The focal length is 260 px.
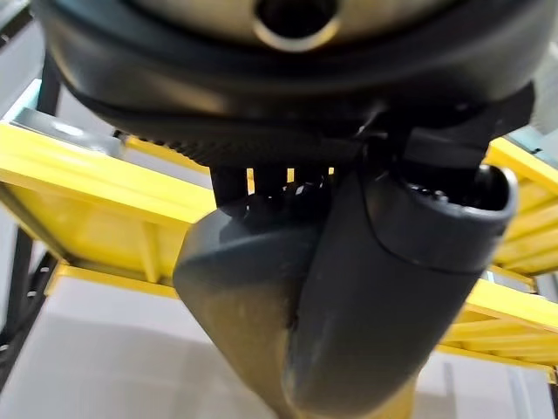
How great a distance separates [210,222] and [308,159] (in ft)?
0.144

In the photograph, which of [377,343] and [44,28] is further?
[377,343]

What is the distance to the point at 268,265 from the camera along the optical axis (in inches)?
3.09

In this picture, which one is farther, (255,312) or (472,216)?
(255,312)

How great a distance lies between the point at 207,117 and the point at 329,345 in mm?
66

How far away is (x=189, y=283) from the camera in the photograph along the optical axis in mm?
87

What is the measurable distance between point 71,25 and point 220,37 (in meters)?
0.025

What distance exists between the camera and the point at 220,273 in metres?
0.083

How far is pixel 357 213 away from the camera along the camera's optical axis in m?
0.063

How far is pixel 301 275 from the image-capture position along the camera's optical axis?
7.8 cm

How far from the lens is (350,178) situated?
0.064 metres

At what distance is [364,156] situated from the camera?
6.1cm

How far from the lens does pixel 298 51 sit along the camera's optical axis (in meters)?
0.048

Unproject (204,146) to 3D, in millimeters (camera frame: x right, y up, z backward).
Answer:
(-21, 18, -63)

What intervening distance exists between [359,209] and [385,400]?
6.3 cm

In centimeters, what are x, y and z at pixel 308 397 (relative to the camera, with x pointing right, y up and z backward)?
(0.5, -5.8, -8.6)

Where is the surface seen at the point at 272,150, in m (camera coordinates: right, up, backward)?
(-0.005, 0.017, -0.064)

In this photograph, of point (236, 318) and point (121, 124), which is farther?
point (236, 318)

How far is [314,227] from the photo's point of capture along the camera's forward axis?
7.4cm

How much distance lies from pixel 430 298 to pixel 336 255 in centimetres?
2.3

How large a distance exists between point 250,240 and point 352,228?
31mm
